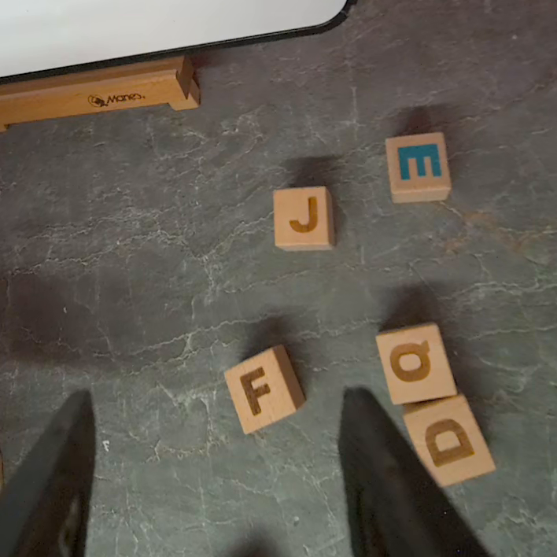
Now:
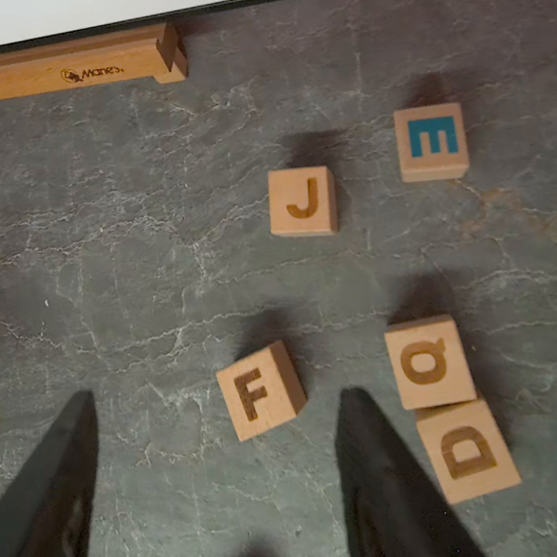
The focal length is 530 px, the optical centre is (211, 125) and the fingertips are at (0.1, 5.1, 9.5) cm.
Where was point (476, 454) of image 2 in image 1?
[456, 444]
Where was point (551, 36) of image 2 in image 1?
[523, 77]
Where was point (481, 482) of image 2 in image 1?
[460, 469]
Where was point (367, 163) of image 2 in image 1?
[362, 185]
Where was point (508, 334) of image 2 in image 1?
[486, 340]
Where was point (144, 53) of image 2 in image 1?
[164, 82]
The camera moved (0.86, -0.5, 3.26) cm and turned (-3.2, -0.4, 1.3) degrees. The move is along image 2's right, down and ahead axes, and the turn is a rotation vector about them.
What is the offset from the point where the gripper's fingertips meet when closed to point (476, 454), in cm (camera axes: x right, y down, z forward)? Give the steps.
Same point in image 1: (456, 444)
Lens distortion: small
With the camera's turn undone = (456, 444) rotated by (3.2, 0.4, -1.3) degrees = (460, 400)
Shift in y = 400 - 454 = -54 px
Pixels from centre = 400 - 125 = 275 px
Depth = (focal length · move down - pixels from centre · move ahead) / shift = (530 · (-0.5) - 275 · 3.26) / (-54) = (-265 - 896.5) / (-54) = -1161.5 / (-54) = 21.5 cm
Right of the camera ≈ 10.8 cm
Down from the camera ≈ 12.5 cm
From the fingertips = (right, down, depth) - fingertips = (10.8, 12.5, 21.5) - (0.1, 5.1, 9.5) = (10.7, 7.4, 12.0) cm
Between the fingers? no
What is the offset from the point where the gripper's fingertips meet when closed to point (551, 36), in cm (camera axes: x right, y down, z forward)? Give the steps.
Same point in image 1: (523, 77)
Lens distortion: small
With the camera's turn undone = (523, 77) rotated by (3.2, 0.4, -1.3) degrees = (529, 39)
Shift in x = 529 - 551 = -22 px
Pixels from centre = 529 - 211 = 318 px
Depth = (focal length · move right - pixels from centre · move ahead) / shift = (530 · 0.86 - 318 · 3.26) / (-22) = (455.8 - 1036.68) / (-22) = -580.88 / (-22) = 26.4 cm
Right of the camera ≈ 16.9 cm
Down from the camera ≈ -4.1 cm
From the fingertips = (right, down, depth) - fingertips = (16.9, -4.1, 26.4) - (0.1, 5.1, 9.5) = (16.8, -9.2, 16.9) cm
Between the fingers? no
